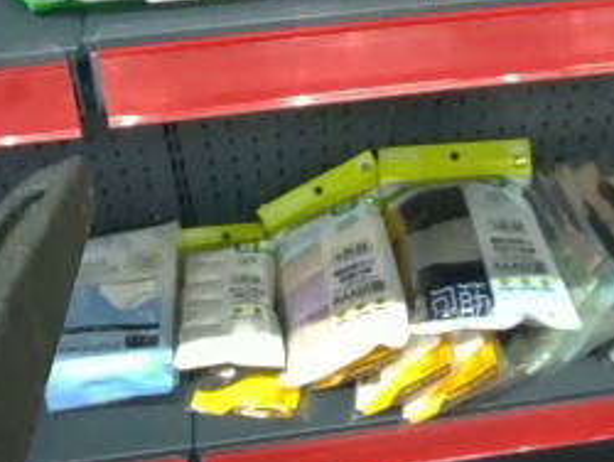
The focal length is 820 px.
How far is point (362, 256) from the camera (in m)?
0.76
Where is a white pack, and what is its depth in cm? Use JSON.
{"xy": [232, 335], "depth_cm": 73.9}
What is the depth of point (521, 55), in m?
0.44
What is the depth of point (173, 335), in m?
0.75
